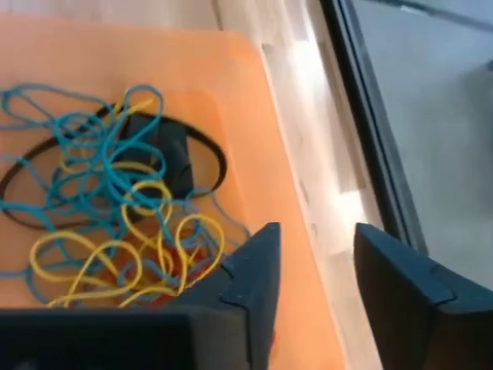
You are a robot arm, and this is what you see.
Operator: Fingertips to the orange bin at pixel 86,58, what's the distance in cm? Answer in JSON.
Robot: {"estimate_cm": 23.0}
